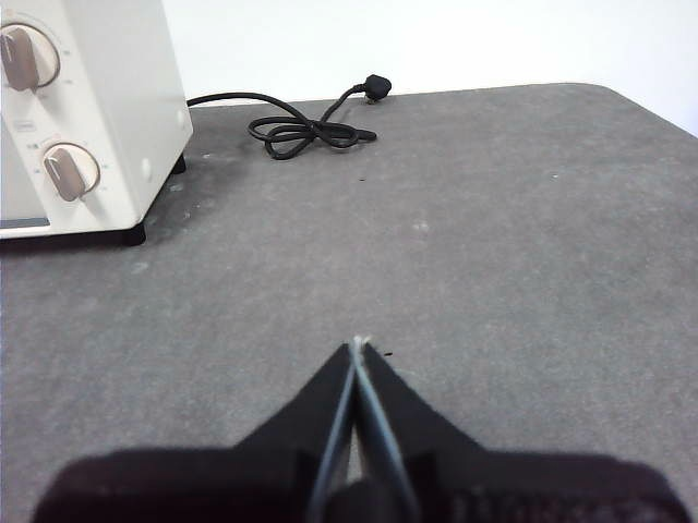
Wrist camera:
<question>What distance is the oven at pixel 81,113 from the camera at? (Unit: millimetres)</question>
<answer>324 millimetres</answer>
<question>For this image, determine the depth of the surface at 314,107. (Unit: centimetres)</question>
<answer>70.7 centimetres</answer>
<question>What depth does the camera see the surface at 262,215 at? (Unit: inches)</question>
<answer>17.6 inches</answer>
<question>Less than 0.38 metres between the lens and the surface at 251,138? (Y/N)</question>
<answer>N</answer>
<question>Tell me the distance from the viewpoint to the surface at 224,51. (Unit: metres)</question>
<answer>0.686 metres</answer>
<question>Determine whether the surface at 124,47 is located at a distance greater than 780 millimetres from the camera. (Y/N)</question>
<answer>N</answer>
